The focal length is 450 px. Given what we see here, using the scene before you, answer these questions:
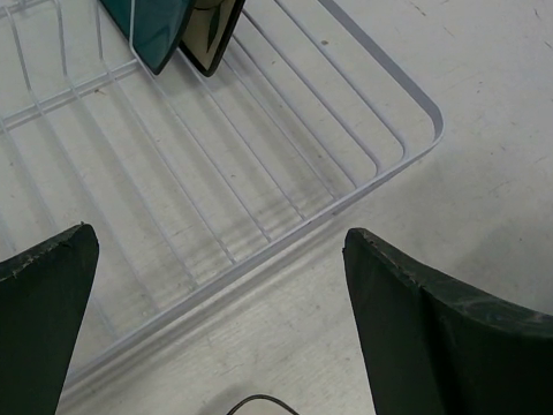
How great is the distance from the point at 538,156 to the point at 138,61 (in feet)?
1.16

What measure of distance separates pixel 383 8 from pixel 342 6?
1.61 inches

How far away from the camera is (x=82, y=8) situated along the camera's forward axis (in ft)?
1.25

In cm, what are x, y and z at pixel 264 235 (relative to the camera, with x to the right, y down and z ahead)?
(-0.9, 2.0, 32.7)

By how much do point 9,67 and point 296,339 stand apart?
1.026ft

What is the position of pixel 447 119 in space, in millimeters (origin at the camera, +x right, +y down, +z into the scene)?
(149, -78, 407)

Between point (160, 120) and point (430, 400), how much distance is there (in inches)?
12.30

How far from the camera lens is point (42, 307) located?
10.6 centimetres

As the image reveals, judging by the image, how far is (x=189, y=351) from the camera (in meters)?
0.30

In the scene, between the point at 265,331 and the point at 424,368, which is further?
the point at 265,331

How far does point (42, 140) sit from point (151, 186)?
0.09 m

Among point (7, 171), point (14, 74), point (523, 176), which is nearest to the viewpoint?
point (7, 171)

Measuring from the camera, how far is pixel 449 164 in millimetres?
389

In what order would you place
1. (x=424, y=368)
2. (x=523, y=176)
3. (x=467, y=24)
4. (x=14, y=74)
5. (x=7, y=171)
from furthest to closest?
(x=467, y=24) → (x=523, y=176) → (x=14, y=74) → (x=7, y=171) → (x=424, y=368)

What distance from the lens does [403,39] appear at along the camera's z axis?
433 mm

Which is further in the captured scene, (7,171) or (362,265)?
(7,171)

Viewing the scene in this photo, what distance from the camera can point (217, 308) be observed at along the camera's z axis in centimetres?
31.1

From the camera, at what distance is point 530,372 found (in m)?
0.06

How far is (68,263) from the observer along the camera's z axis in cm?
12.3

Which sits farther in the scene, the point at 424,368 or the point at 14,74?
the point at 14,74

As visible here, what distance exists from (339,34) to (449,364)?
15.35 inches

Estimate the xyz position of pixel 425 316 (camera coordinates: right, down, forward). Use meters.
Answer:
(0.028, 0.020, 0.089)

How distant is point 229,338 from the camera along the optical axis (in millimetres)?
306
